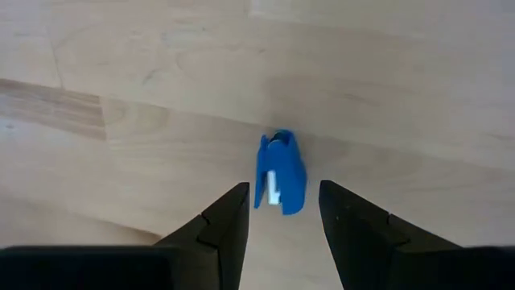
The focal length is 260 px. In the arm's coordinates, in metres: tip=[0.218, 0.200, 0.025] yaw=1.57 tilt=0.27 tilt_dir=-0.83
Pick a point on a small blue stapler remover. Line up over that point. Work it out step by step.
Small blue stapler remover: pixel (281, 176)
Spot straight below the gripper: (286, 177)
Error right in the image ≈ -0.002 m
Error up in the image ≈ 0.001 m
Image right, in the arm's axes = (cos(yaw), sin(yaw)) = (cos(1.57), sin(1.57)) = (0.001, 1.000)
Image up, in the arm's axes = (-sin(yaw), cos(yaw)) = (-1.000, 0.001)
Move = error right × image right + error up × image up = -0.002 × (0.001, 1.000) + 0.001 × (-1.000, 0.001) = (-0.001, -0.002) m
Target = tip + move = (0.218, 0.200) + (-0.001, -0.002) = (0.217, 0.198) m
Length of the move = √((-0.001)² + (-0.002)²) = 0.002 m
Lined up before the move (within 0.02 m)? 0.002 < 0.02, so yes
